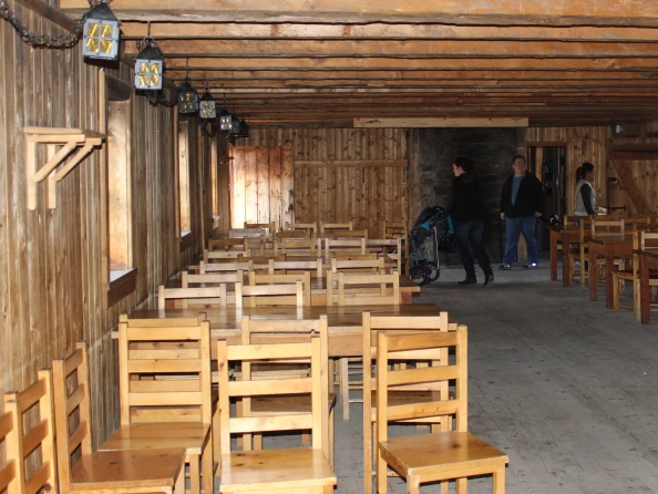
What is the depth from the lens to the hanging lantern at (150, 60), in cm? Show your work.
Edge pixels: (149, 36), (148, 91)
Actual span across the view ≈ 29.9 cm
Apparent span = √((149 − 148)² + (91 − 36)²) = 55 px
Focal length ≈ 960 px
Depth = focal length × actual span / apparent span = 960 × 29.9 / 55 = 521.9 cm
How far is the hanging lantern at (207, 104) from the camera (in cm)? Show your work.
Edge pixels: (207, 88), (210, 119)
Actual span across the view ≈ 25.8 cm
Apparent span = √((210 − 207)² + (119 − 88)²) = 31 px
Depth = focal length × actual span / apparent span = 960 × 25.8 / 31 = 799.0 cm
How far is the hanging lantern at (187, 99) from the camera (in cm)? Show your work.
Edge pixels: (187, 78), (189, 115)
Actual span across the view ≈ 26.9 cm
Apparent span = √((189 − 187)² + (115 − 78)²) = 37 px
Depth = focal length × actual span / apparent span = 960 × 26.9 / 37 = 697.9 cm
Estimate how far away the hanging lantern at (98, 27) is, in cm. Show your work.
Edge pixels: (103, 0), (99, 60)
Actual span across the view ≈ 26.8 cm
Apparent span = √((103 − 99)² + (60 − 0)²) = 60 px
Depth = focal length × actual span / apparent span = 960 × 26.8 / 60 = 428.8 cm
